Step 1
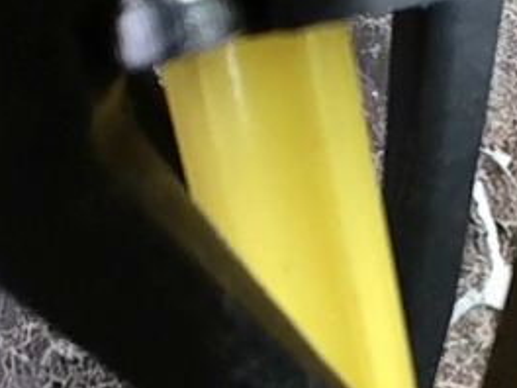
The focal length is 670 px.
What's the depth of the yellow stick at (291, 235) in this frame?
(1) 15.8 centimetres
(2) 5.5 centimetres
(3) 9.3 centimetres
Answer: 2
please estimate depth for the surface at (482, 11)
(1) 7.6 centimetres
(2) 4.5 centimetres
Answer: 1
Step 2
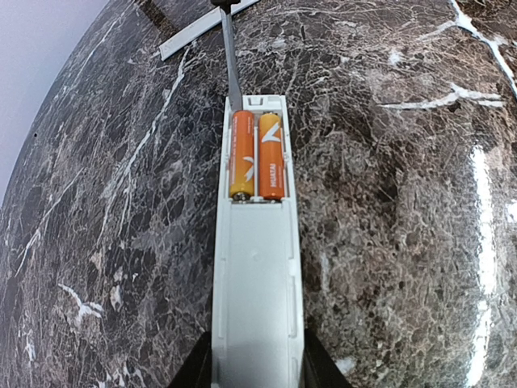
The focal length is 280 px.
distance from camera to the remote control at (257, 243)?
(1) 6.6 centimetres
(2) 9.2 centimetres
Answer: 2
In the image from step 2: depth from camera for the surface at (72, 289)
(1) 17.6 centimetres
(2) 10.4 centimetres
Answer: 1
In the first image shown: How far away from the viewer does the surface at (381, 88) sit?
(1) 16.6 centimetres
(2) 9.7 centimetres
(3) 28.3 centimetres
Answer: 3
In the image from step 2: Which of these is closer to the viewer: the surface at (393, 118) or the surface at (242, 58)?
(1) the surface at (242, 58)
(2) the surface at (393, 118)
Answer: 2
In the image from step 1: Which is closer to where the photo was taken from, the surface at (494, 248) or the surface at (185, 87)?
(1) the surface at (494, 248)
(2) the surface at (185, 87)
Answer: 2
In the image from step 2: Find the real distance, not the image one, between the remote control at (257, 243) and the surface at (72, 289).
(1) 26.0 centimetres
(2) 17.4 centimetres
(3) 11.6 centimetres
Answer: 2
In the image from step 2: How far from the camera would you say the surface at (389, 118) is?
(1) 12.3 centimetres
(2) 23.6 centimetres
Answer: 1
